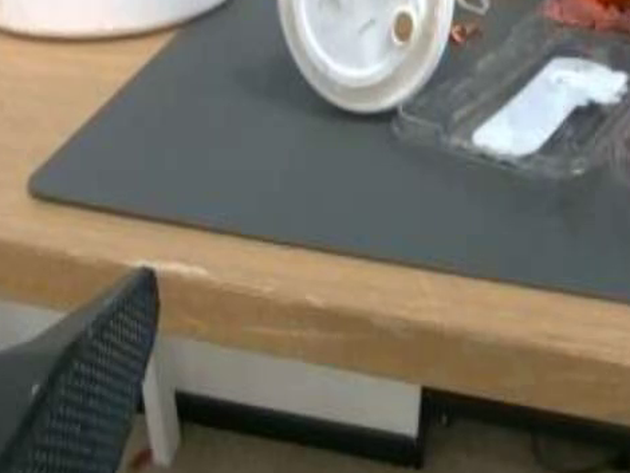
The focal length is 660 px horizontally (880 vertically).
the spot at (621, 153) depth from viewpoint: 247 mm
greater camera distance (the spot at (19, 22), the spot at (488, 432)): The spot at (488, 432)
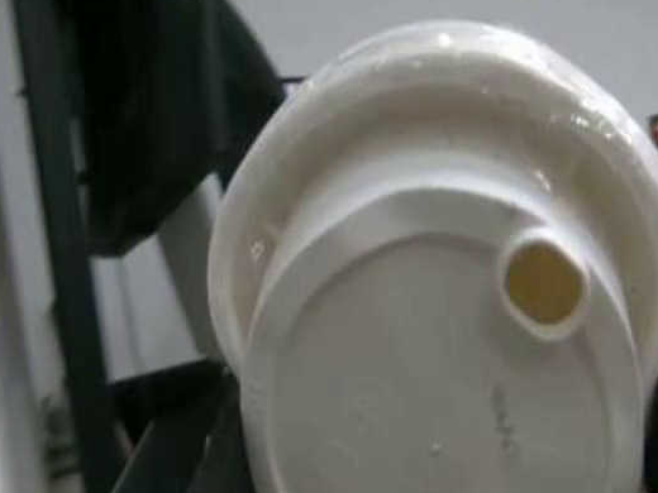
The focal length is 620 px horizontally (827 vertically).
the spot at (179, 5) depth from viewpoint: 828 mm
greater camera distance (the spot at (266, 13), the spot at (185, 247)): The spot at (266, 13)
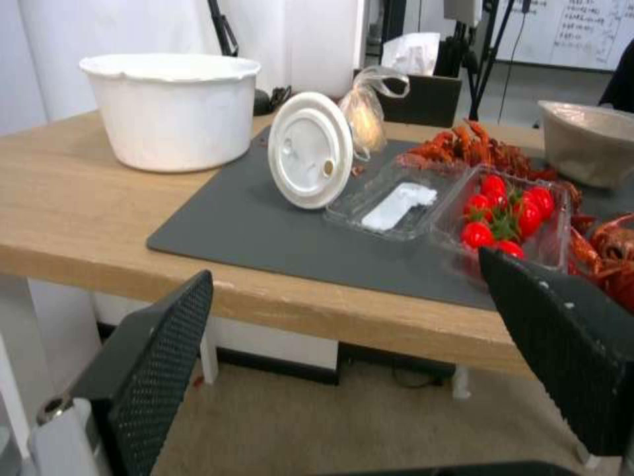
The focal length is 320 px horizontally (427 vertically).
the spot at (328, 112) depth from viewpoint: 317 mm
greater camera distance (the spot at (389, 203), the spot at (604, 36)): The spot at (604, 36)
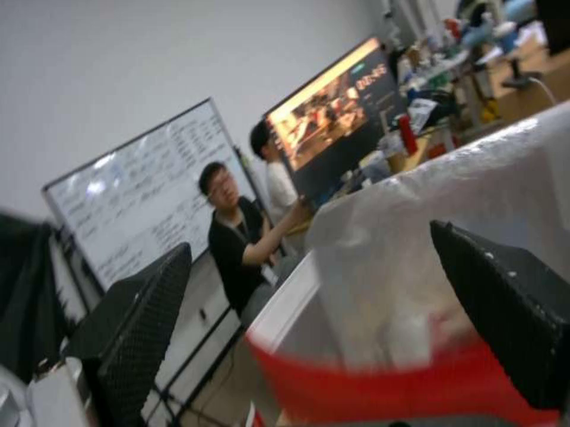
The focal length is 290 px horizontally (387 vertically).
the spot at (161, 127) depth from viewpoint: 2533 mm
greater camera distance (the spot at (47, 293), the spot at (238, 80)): The spot at (238, 80)
